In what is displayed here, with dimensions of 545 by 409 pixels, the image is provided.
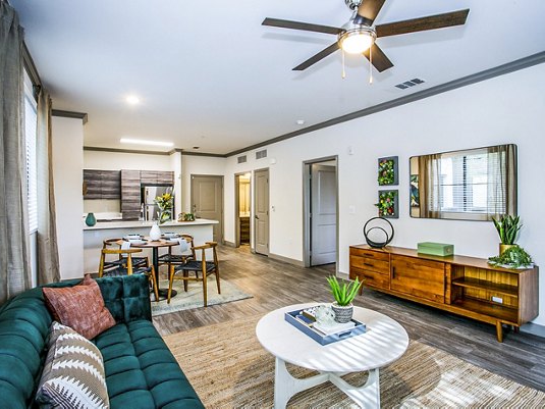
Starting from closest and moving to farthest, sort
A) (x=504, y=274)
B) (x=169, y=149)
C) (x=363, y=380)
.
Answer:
1. (x=363, y=380)
2. (x=504, y=274)
3. (x=169, y=149)

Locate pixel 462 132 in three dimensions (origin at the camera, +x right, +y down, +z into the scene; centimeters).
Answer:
(223, -85, 371)

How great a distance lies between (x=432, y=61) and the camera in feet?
10.6

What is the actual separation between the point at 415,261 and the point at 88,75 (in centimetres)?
433

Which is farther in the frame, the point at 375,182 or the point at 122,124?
the point at 122,124

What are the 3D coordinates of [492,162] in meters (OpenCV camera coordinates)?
(2.37, -0.45, 3.42)

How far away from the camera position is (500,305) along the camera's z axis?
10.7ft

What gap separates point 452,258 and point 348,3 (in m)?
2.84

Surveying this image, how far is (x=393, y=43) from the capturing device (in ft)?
9.39

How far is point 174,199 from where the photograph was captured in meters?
8.49

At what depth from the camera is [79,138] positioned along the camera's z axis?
4991mm

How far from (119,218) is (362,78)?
7.05 metres

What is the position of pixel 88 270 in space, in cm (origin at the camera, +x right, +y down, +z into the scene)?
(-316, 114, 542)

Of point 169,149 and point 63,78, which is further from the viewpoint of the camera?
point 169,149

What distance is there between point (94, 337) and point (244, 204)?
7763 millimetres

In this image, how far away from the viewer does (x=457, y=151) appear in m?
3.72

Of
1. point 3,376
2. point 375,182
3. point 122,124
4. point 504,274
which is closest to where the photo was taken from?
point 3,376

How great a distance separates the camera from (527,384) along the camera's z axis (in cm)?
233

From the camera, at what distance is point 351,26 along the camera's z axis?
1.98 metres

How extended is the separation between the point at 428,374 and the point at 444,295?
4.08 ft

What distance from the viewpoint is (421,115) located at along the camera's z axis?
13.7 feet

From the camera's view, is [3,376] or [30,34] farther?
[30,34]

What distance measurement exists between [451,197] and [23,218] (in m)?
4.24
